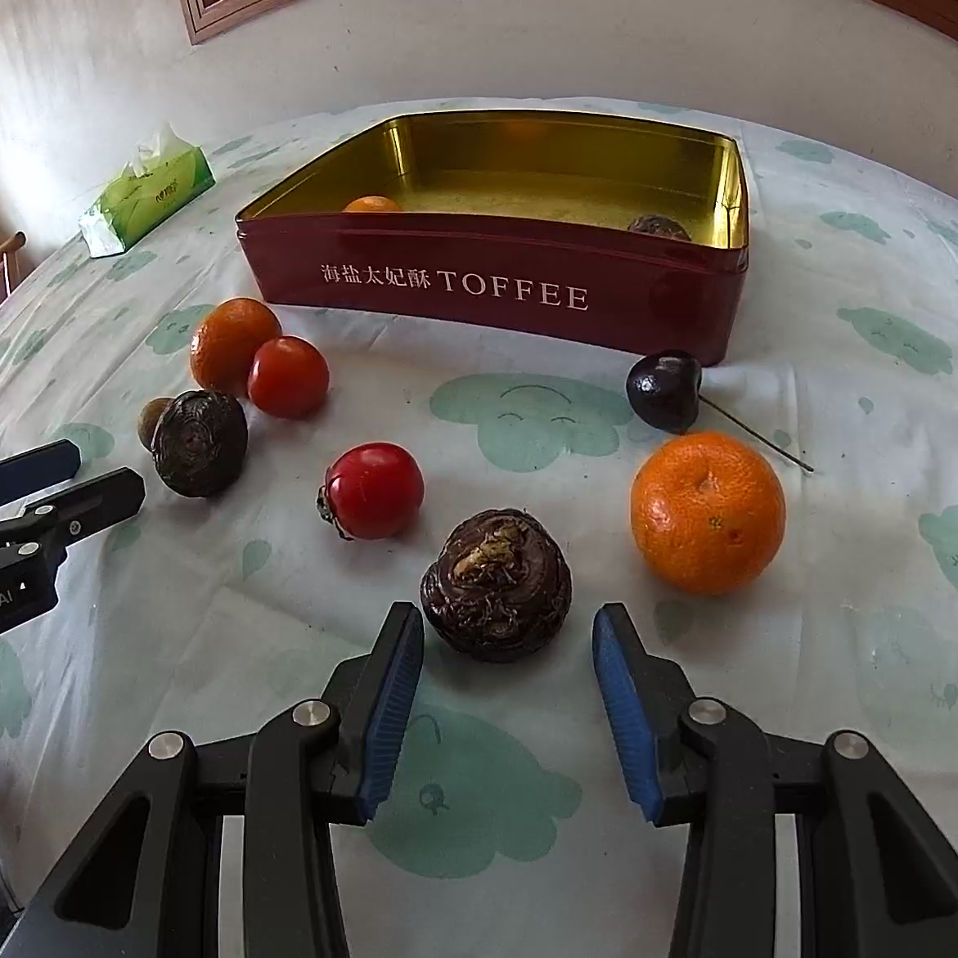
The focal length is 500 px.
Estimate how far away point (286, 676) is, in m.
0.125
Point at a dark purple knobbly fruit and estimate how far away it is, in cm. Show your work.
Location: (498, 591)
Edges: (446, 640), (550, 536)
Size in pixels = √((550 − 446)² + (640 − 536)²) = 147 px
Real size ≈ 3.6 cm
Distance = focal length × real size ÷ size in pixels = 500 × 3.6 ÷ 147 = 12.2 cm
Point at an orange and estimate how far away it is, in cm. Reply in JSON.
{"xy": [707, 499], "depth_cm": 11.3}
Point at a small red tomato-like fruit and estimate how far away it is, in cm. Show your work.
Location: (371, 496)
Edges: (320, 491), (423, 491)
Size in pixels = 423 − 320 = 103 px
Real size ≈ 3.0 cm
Distance = focal length × real size ÷ size in pixels = 500 × 3.0 ÷ 103 = 14.6 cm
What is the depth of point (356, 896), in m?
0.090
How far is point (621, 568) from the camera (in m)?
0.138
